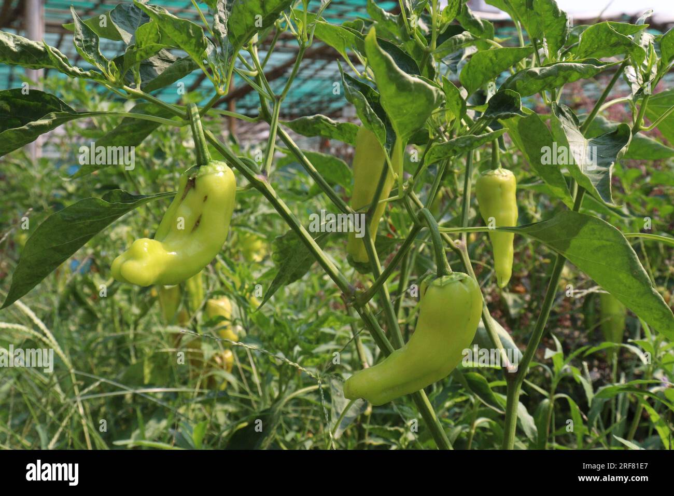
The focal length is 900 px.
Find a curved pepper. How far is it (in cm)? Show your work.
Location: (184, 226)
Edges: (144, 285), (226, 164)
Apparent size = sqrt((226 - 144)^2 + (285 - 164)^2) = 146 px
Real size ≈ 9.7 cm
Depth = focal length * real size / apparent size = 900 * 9.7 / 146 = 59.8 cm
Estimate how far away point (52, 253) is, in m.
0.627
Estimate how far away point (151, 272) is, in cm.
57.3
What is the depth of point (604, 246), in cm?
59.0
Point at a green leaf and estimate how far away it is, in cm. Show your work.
Location: (552, 76)
Edges: (501, 87), (614, 64)
Apparent size = sqrt((614 - 501)^2 + (87 - 64)^2) = 115 px
Real size ≈ 7.7 cm
Depth = focal length * real size / apparent size = 900 * 7.7 / 115 = 60.3 cm
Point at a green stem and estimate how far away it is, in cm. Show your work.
Location: (533, 342)
Edges: (503, 448), (581, 188)
Apparent size = sqrt((581 - 503)^2 + (448 - 188)^2) = 271 px
Real size ≈ 21.1 cm
Depth = focal length * real size / apparent size = 900 * 21.1 / 271 = 70.1 cm
